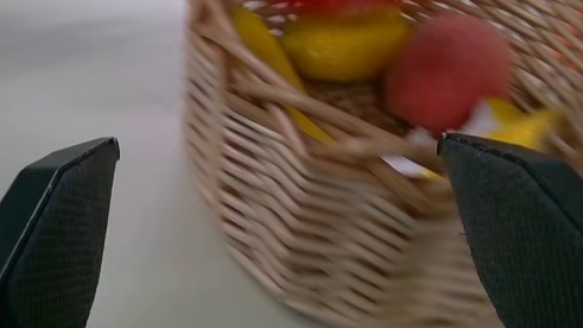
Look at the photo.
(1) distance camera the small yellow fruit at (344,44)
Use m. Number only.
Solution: 0.249
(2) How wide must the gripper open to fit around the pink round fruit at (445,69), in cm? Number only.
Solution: 4.8
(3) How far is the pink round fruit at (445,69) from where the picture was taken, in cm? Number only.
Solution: 23.0
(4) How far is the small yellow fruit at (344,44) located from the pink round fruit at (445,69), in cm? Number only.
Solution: 5.2
